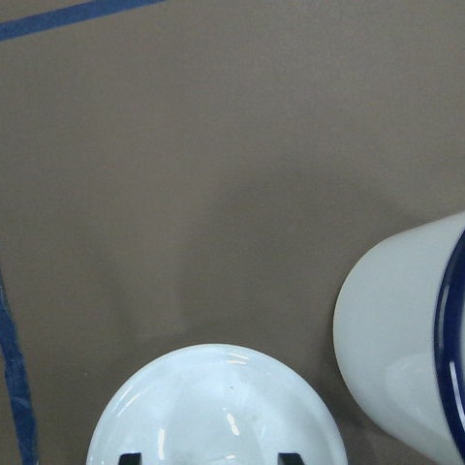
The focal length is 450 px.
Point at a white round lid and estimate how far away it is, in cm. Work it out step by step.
Location: (211, 404)
Opposite edges: (108, 404), (324, 404)
Size in the image = 324 - 108 = 216 px
True size: about 9.2 cm
Depth = focal length * true size / size in the image = 450 * 9.2 / 216 = 19.2 cm
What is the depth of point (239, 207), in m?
0.217
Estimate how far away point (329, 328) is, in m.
0.208
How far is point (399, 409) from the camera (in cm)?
14.8
